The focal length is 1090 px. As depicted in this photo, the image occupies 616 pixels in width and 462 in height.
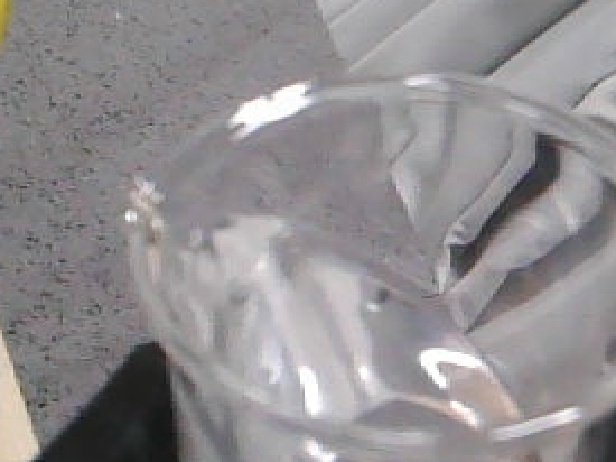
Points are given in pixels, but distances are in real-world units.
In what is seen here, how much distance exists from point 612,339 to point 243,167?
4.2 centimetres

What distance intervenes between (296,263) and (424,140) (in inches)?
0.76

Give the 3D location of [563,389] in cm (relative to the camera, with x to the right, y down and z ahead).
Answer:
(2.6, 1.6, 11.3)

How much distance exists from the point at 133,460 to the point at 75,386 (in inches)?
11.81

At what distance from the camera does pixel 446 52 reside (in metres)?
0.625

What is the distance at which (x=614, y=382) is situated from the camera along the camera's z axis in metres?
0.107

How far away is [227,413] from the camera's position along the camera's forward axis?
0.093 meters

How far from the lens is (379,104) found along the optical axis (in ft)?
0.382

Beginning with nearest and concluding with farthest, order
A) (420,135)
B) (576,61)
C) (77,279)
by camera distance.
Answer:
(420,135) < (77,279) < (576,61)

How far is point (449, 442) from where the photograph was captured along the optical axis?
90 mm

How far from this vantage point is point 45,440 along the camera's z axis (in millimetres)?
367

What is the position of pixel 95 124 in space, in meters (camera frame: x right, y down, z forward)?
(-0.086, -0.044, 0.455)

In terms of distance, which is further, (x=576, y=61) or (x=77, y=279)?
(x=576, y=61)

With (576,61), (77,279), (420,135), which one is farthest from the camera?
(576,61)

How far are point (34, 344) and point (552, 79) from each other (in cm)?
32.2

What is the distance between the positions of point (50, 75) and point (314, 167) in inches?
13.72

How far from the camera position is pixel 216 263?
0.115 meters

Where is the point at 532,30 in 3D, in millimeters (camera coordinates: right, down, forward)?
(128, -114, 611)

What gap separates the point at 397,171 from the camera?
120 mm

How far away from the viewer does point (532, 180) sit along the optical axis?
0.119 metres

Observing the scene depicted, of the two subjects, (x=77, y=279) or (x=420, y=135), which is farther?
(x=77, y=279)
